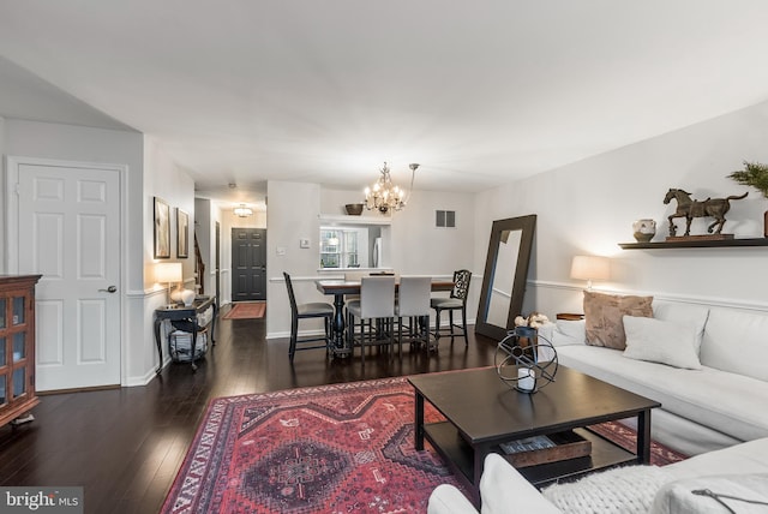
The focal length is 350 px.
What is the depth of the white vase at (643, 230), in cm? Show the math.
Edges: (632, 229), (656, 229)
Actual size ~ 21.8 cm
Size in pixels = 656 - 632 = 24 px
Depth = focal length * actual size / size in pixels = 350 * 21.8 / 24 = 317.9 cm
